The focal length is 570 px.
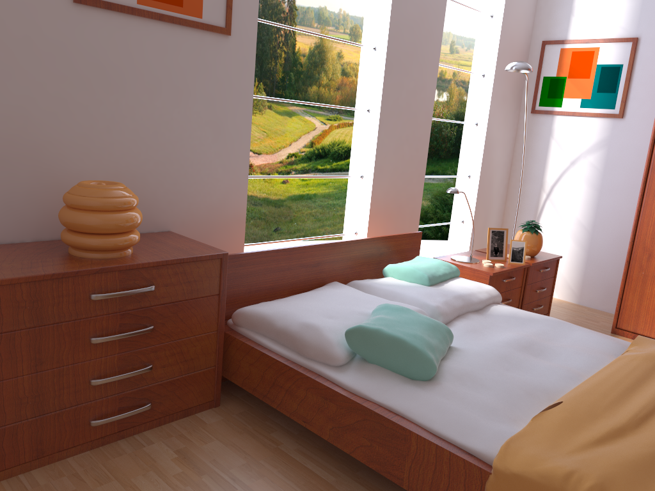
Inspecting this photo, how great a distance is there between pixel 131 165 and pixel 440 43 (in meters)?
2.10

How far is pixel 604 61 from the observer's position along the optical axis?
3.86 m

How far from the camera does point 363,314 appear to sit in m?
2.28

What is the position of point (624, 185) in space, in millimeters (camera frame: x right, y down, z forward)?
(2012, -405, 3841)

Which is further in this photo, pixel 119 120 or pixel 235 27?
pixel 235 27

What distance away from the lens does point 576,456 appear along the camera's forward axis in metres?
1.46

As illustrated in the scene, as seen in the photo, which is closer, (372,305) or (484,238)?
(372,305)

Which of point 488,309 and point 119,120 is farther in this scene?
point 488,309

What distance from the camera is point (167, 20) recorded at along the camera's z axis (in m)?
2.16

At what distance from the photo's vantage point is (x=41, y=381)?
67.0 inches

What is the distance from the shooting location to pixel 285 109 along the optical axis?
520cm

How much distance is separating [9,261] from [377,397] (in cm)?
120

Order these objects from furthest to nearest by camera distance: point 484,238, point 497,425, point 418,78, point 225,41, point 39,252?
point 484,238
point 418,78
point 225,41
point 39,252
point 497,425

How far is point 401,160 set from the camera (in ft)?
11.1

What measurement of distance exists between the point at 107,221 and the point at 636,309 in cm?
308

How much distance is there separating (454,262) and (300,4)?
3078 millimetres

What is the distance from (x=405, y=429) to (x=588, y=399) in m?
0.62

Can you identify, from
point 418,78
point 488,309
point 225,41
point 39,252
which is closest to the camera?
point 39,252

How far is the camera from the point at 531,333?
2.48 meters

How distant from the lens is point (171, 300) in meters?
1.97

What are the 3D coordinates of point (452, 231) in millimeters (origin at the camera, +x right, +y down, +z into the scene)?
(943, -109, 4279)

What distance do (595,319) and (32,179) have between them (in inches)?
135

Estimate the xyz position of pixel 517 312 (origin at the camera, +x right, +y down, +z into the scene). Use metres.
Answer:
(0.90, 0.32, 2.69)
